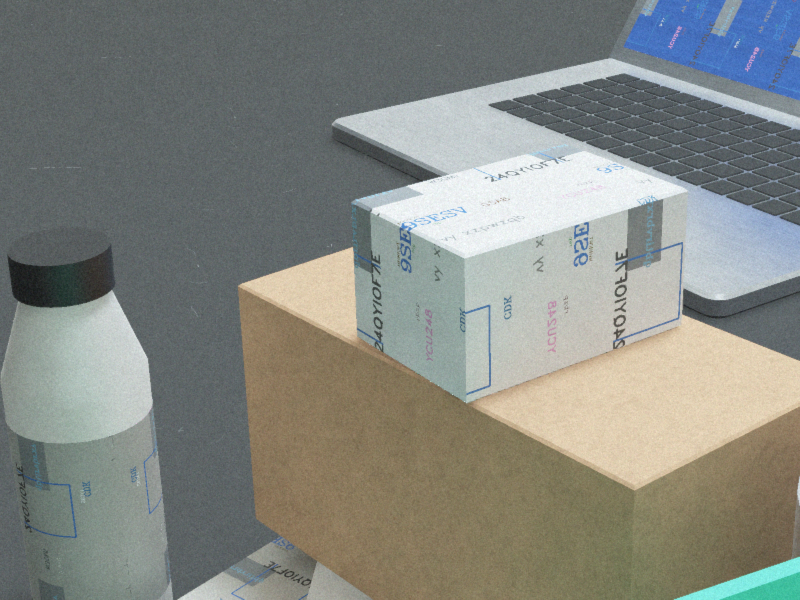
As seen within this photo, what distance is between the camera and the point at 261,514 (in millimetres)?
508

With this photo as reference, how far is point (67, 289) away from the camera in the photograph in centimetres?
44.8

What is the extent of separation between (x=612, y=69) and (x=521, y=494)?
69.1 centimetres

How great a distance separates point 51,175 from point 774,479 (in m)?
0.61

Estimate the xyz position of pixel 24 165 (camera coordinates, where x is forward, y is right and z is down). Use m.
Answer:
(0.938, -0.225, -0.080)

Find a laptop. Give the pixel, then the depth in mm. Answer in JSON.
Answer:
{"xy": [654, 117], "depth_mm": 945}

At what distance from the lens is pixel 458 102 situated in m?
0.99

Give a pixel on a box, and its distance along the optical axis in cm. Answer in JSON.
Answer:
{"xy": [518, 268], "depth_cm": 39.6}

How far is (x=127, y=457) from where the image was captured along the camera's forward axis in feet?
1.54

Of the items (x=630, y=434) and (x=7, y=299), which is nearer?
(x=630, y=434)

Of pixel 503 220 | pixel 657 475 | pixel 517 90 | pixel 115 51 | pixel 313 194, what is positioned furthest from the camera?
pixel 115 51

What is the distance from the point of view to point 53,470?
0.46 metres

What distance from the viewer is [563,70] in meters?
1.05

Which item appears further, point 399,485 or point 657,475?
point 399,485

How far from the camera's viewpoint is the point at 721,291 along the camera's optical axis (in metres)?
0.71

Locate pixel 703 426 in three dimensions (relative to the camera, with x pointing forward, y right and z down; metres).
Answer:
(0.387, 0.075, 0.031)

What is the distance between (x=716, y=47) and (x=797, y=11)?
6.0 cm

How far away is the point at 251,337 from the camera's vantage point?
0.48 metres

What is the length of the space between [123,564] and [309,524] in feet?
0.19
